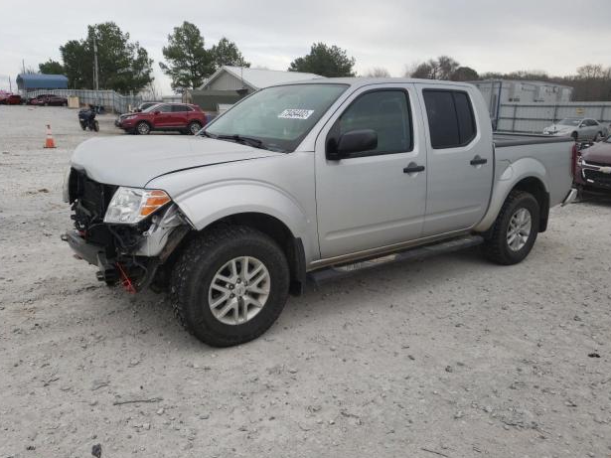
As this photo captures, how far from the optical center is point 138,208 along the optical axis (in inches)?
123

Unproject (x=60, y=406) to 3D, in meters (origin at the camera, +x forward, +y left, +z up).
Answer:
(2.86, 1.37, -0.99)

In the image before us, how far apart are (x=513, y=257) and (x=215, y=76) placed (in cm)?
5142

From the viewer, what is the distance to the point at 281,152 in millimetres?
3715

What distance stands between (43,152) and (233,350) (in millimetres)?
14408

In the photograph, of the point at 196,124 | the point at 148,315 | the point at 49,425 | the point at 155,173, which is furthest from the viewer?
the point at 196,124

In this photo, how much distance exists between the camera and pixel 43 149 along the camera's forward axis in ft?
54.4

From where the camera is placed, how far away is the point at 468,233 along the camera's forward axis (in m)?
5.21

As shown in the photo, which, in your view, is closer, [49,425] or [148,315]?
[49,425]

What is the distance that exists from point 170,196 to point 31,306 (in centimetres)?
189

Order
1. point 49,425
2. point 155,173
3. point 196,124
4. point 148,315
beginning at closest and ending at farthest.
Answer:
point 49,425, point 155,173, point 148,315, point 196,124

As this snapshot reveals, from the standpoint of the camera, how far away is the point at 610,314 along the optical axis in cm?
429

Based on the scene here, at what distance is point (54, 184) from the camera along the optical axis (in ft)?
31.1

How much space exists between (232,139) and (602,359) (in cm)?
319

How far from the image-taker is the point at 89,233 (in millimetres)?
3501

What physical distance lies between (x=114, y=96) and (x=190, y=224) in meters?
50.2

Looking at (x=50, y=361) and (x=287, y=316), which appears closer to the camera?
(x=50, y=361)

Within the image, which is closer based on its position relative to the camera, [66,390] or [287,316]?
[66,390]

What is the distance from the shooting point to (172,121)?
2652 cm

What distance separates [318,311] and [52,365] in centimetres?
200

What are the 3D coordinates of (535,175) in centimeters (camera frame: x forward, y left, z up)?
(546, -246, 57)

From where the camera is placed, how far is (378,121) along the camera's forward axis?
4.20 m

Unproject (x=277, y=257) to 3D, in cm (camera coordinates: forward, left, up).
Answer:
(360, 20, -20)
